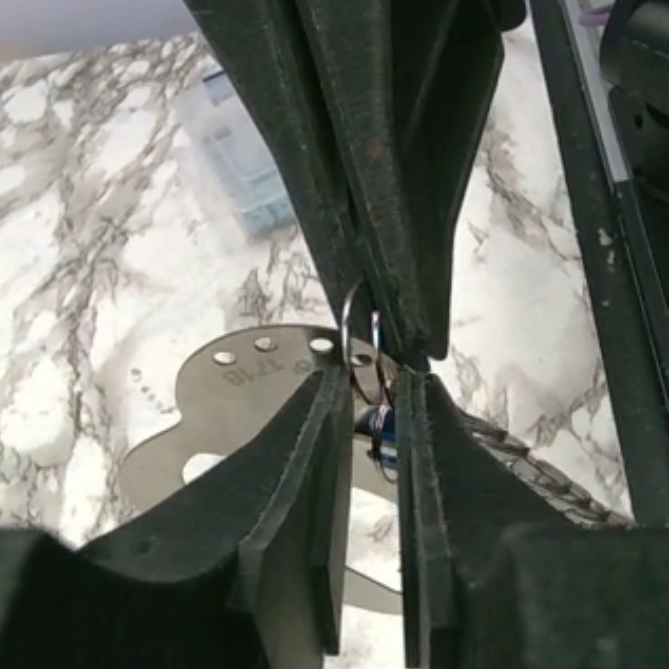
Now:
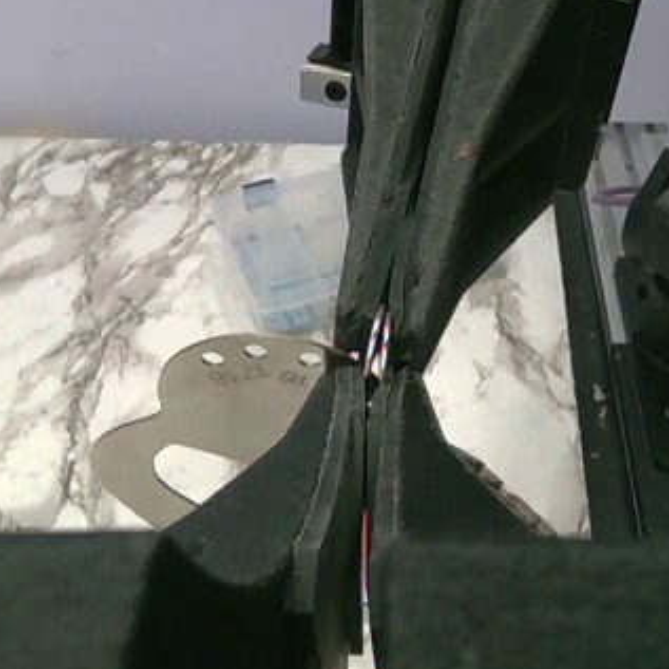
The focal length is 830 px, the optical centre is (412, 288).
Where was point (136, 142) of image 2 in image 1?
[93, 50]
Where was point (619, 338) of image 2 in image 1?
[620, 175]
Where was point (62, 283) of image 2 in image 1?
[41, 214]
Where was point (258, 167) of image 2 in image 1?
hidden
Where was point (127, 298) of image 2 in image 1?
[108, 218]
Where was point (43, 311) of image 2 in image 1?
[26, 246]
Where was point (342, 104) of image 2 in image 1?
moved
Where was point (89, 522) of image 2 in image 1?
[104, 450]
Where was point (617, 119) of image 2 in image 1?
out of view
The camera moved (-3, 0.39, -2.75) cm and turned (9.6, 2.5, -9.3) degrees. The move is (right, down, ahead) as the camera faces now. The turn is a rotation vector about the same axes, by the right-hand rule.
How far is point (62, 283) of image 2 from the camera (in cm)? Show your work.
Same point in image 1: (41, 214)
Lens distortion: small
Without the rotation = (41, 214) rotated by (-9.6, -2.5, 9.3) degrees = (5, 290)
Shift in x = 5 − 62 = -57 px
Pixels from centre = 5 − 412 = -407 px
Depth = (focal length × move right − pixels from centre × move ahead) / shift = (830 × (-3) − (-407) × (-2.75)) / (-57) = (-2490 − 1119.25) / (-57) = -3609.25 / (-57) = 63.3 cm
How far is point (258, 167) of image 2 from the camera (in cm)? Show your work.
Same point in image 1: hidden, so can't triangulate
Estimated depth ≈ 75.3 cm
